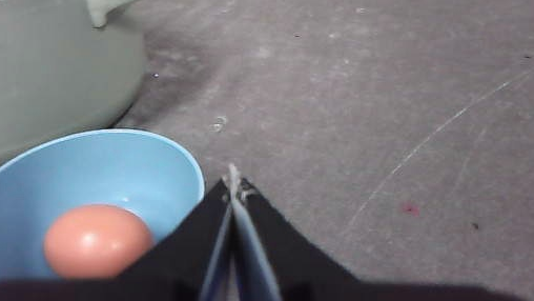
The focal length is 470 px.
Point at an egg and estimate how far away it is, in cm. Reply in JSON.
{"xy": [94, 240], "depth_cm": 23.8}
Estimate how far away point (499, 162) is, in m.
0.330
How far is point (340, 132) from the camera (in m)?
0.370
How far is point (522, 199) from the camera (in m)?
0.299
